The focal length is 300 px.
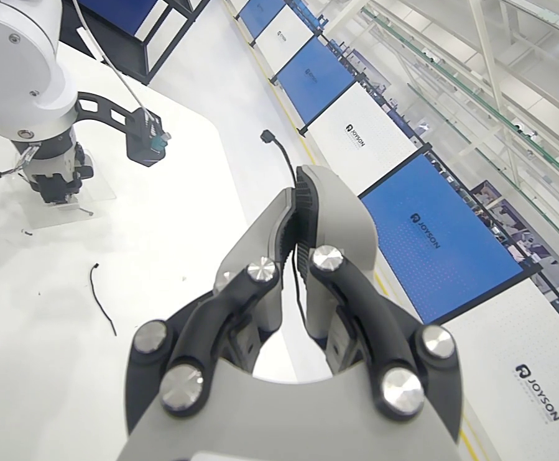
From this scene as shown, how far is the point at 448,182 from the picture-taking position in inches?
110.35

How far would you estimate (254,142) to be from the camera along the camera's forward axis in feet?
9.706

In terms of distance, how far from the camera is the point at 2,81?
17.9 centimetres

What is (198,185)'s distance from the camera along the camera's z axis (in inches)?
25.64

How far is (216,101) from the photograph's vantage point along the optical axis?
9.241 ft

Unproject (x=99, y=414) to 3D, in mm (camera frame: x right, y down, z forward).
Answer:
(-182, 188, 312)

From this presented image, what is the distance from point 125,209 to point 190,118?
16.98 inches

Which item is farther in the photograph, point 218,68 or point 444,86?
point 444,86

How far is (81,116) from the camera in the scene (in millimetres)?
282

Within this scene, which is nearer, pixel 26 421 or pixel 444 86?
pixel 26 421

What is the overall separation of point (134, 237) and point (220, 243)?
17.4 cm

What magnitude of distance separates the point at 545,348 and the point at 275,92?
4.440 metres

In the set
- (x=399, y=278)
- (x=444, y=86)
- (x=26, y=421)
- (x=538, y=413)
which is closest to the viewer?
(x=26, y=421)

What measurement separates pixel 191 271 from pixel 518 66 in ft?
23.115

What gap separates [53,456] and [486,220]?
10.135 feet

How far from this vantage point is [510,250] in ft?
7.849

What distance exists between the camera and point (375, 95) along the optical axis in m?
3.490

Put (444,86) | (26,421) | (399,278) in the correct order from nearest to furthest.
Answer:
1. (26,421)
2. (399,278)
3. (444,86)

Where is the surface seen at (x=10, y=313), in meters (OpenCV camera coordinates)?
(-0.273, 0.087, 0.296)

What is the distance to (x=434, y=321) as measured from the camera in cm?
276.4

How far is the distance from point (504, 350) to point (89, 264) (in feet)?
9.736

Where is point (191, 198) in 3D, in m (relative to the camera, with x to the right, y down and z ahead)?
(-0.180, -0.069, 0.609)

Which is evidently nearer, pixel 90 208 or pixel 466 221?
pixel 90 208
